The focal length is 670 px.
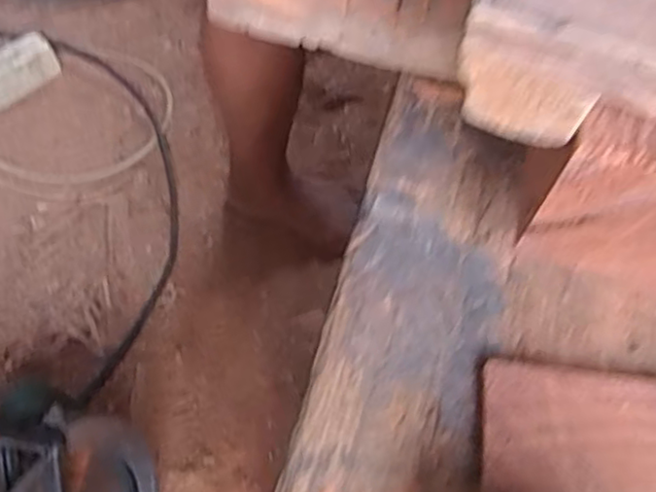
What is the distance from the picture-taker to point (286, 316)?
85.9 cm

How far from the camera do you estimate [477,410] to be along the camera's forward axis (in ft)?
0.67

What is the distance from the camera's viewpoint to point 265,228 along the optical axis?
0.96 metres

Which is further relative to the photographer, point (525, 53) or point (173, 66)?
point (173, 66)

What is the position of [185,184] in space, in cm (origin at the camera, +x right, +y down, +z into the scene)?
(-20.0, -8.7, 94.3)

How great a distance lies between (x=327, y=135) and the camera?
1005mm

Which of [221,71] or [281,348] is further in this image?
[281,348]

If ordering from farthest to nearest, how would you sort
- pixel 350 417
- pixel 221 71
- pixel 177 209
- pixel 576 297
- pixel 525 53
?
pixel 177 209 → pixel 221 71 → pixel 576 297 → pixel 350 417 → pixel 525 53

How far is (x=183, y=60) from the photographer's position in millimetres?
1048

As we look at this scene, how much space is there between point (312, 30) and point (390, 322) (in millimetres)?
119

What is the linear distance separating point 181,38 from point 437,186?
91.8 centimetres

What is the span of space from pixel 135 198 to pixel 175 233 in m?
0.07

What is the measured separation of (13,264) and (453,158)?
0.75 metres

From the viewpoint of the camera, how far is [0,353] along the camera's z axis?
2.611ft

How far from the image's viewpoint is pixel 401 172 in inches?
9.57

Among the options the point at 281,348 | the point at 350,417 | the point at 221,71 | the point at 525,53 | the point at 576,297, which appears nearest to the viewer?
the point at 525,53

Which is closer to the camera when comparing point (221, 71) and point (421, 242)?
point (421, 242)

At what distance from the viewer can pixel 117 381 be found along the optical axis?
0.81 m

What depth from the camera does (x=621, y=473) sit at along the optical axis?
19.1 centimetres

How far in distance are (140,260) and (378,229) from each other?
0.69 meters

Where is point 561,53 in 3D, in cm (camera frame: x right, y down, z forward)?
(5.2, -4.3, 14.5)

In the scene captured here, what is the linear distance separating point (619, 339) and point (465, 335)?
0.171 ft

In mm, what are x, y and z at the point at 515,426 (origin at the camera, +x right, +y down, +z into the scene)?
(56, 53, 196)
